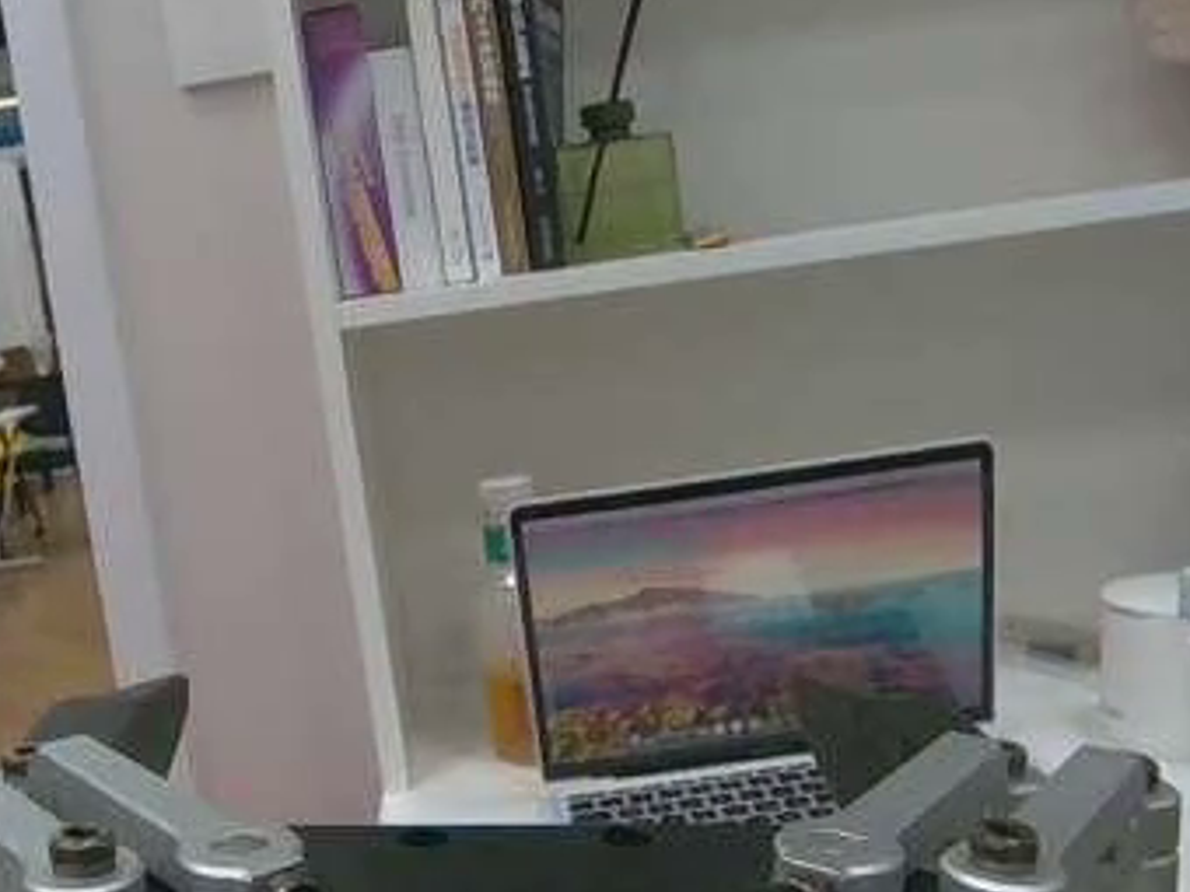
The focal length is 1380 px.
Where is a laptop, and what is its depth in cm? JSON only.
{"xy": [680, 599], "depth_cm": 86.1}
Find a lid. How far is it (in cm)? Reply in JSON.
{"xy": [1139, 596], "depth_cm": 85.6}
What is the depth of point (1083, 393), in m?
1.156
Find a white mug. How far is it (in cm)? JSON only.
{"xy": [1184, 687], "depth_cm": 81.8}
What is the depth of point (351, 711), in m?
1.207
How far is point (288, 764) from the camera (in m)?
1.218
